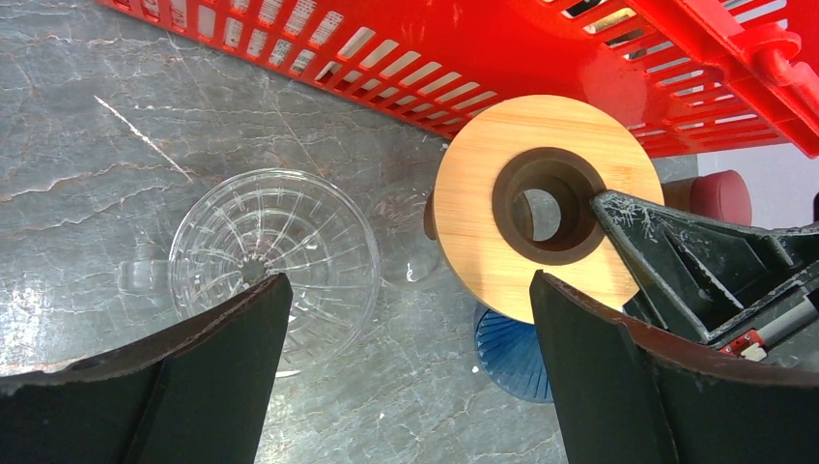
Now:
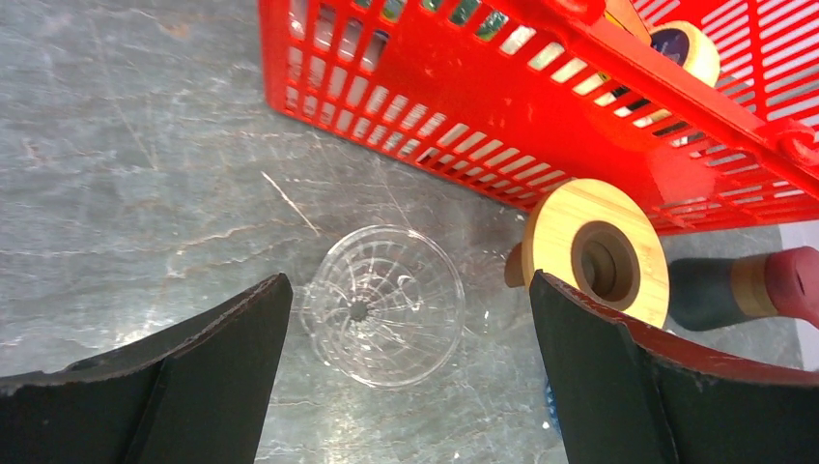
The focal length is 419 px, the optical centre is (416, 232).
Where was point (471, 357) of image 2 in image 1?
[394, 309]
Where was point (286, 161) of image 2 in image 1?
[131, 81]
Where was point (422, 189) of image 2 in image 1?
[326, 116]
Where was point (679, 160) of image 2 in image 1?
[631, 78]
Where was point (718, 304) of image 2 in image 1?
hidden
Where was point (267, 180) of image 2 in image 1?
[104, 107]
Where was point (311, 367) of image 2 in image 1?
hidden
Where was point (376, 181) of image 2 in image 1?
[265, 106]
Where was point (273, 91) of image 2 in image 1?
out of view
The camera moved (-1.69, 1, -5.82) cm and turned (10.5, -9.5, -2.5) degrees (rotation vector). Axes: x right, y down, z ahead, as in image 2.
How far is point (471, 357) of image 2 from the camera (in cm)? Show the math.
Same point in image 1: (394, 309)
Lens distortion: small
Corrected for the turn = (394, 309) rotated by (-10.5, 9.5, 2.5) degrees = (459, 393)
Shift in y = 393 - 357 = 36 px
Pixels from centre = 393 - 232 = 161 px
Depth = (focal length * move down - pixels from centre * move ahead) / shift = (419 * 1 - 161 * (-5.82)) / 36 = (419 - (-937.02)) / 36 = 1356.02 / 36 = 37.7 cm
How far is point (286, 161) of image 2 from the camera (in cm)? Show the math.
Same point in image 1: (131, 81)
Lens distortion: small
Corrected for the turn = (131, 81) rotated by (-10.5, 9.5, 2.5) degrees = (237, 163)
Shift in x = 237 - 286 = -49 px
Pixels from centre = 237 - 416 = -179 px
Depth = (focal length * move right - pixels from centre * move ahead) / shift = (419 * (-1.69) - (-179) * (-5.82)) / (-49) = (-708.11 - 1041.78) / (-49) = -1749.89 / (-49) = 35.7 cm
